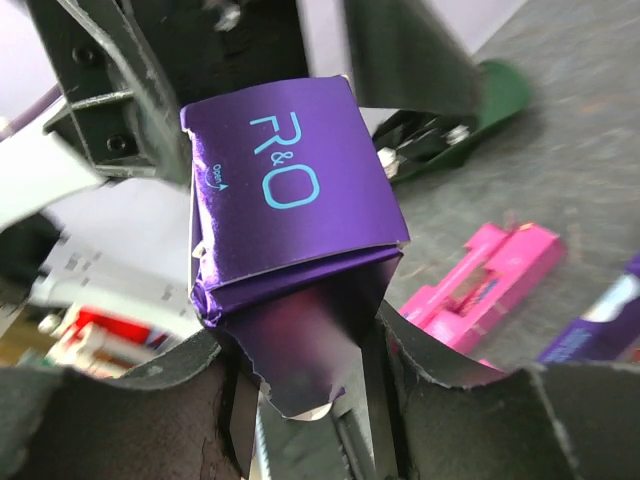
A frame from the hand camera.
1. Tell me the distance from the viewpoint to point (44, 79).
approx. 54 cm
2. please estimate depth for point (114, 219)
approx. 72 cm
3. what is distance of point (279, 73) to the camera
approx. 18 cm
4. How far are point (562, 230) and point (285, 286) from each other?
approx. 42 cm
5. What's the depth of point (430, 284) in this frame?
approx. 48 cm
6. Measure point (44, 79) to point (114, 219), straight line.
approx. 26 cm
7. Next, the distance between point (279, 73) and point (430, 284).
approx. 37 cm
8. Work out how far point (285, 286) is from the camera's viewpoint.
approx. 7 cm
